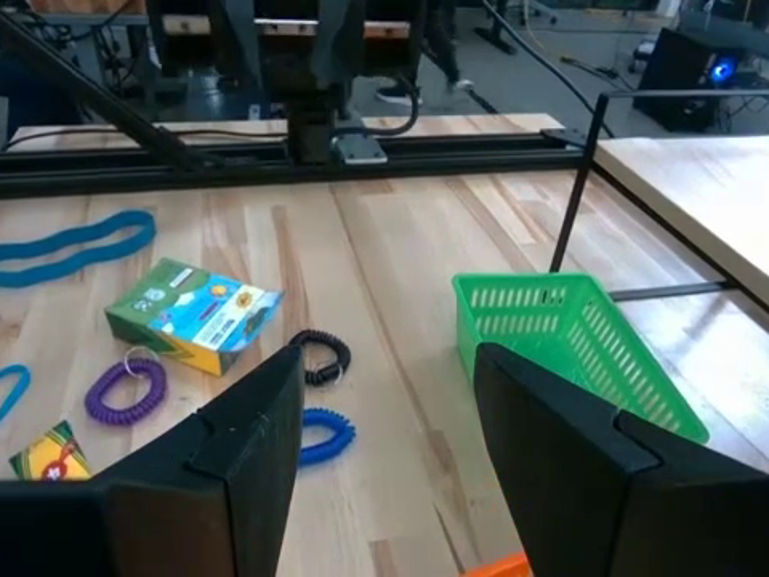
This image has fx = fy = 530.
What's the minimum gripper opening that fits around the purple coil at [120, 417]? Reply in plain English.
A grasp on the purple coil at [120, 417] requires a jaw opening of about 5.2cm.
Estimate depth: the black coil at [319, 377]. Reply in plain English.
In camera coordinates, the black coil at [319, 377] has a depth of 36.7cm.
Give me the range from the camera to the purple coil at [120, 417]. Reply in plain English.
Measured from the camera, the purple coil at [120, 417] is 33.2cm away.
